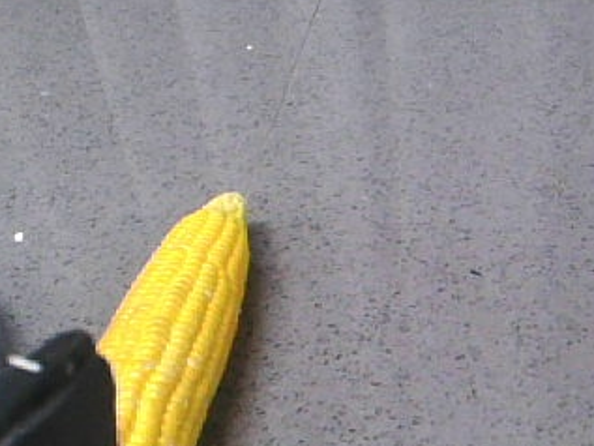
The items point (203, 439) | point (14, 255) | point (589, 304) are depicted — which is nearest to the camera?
point (203, 439)

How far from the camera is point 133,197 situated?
1.660 ft

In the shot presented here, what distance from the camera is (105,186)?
517mm

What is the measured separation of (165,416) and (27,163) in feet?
0.84

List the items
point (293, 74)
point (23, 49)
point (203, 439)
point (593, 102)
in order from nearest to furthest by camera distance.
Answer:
point (203, 439) → point (593, 102) → point (293, 74) → point (23, 49)

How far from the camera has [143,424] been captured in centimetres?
32.4

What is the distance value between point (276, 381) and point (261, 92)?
0.783 feet

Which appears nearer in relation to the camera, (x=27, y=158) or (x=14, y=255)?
(x=14, y=255)

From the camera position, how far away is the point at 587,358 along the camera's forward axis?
37.7 centimetres

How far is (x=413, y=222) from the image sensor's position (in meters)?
0.46

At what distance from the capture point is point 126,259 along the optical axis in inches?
18.34

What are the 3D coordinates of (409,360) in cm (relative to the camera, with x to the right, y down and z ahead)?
(4.7, 5.7, 39.0)

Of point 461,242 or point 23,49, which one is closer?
point 461,242

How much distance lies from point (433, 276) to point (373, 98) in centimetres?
16.6

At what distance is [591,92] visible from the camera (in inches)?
21.05

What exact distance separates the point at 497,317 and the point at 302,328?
8.5cm

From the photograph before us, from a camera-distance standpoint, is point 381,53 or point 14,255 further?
point 381,53

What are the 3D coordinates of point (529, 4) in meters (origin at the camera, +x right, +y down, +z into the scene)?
(0.165, -0.155, 0.637)

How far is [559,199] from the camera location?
461 mm

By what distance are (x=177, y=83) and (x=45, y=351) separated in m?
0.50

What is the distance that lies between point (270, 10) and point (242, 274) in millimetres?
319

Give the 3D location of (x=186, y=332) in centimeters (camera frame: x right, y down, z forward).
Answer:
(-4.1, 4.0, 35.7)

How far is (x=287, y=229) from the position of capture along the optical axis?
46.9 cm
